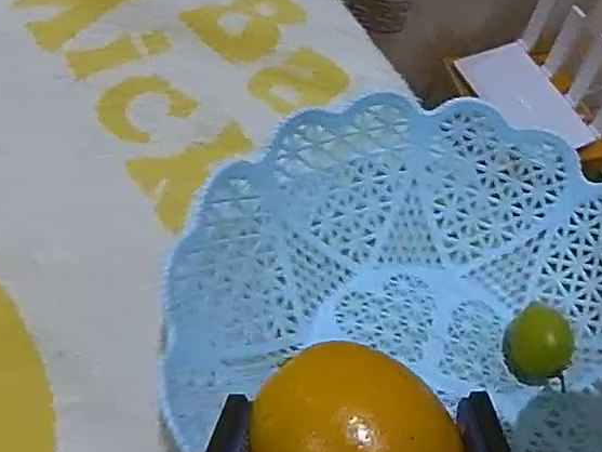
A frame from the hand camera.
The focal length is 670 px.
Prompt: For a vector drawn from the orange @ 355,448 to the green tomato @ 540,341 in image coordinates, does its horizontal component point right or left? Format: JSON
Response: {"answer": "right"}

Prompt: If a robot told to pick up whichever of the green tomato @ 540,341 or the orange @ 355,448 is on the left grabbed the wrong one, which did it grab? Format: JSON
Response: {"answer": "the green tomato"}

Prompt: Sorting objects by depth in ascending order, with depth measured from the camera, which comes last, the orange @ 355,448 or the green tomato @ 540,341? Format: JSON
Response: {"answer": "the green tomato"}

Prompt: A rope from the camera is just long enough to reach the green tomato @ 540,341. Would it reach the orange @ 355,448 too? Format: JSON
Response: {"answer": "yes"}

